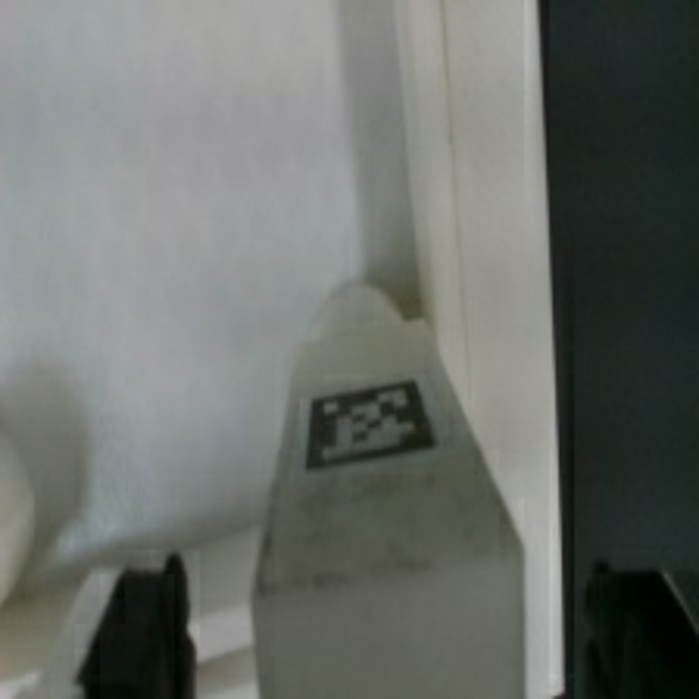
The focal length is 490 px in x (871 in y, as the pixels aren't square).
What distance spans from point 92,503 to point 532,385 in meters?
0.124

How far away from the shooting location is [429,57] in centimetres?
10.6

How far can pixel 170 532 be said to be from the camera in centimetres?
14.7

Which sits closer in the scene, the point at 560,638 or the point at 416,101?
the point at 416,101

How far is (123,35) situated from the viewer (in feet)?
0.421

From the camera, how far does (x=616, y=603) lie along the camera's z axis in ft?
0.252

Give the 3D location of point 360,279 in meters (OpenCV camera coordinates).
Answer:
(0.002, -0.010, 0.138)

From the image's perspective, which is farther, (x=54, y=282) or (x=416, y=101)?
(x=54, y=282)

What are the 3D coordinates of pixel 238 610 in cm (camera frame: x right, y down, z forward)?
(-2.9, 3.7, 12.4)

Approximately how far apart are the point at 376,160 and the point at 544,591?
7.7 cm

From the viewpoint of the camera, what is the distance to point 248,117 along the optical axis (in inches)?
5.18

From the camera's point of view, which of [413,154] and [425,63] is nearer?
[425,63]

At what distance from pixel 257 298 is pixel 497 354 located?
6.5 cm

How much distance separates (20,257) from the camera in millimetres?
135

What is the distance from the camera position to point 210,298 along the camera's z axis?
13.8 cm

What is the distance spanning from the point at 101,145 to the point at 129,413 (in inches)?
1.66

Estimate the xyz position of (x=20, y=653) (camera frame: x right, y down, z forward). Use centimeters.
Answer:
(-9.0, 4.7, 13.2)

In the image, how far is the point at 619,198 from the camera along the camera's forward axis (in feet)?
0.459

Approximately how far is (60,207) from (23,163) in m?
0.011

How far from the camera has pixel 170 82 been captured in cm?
13.0
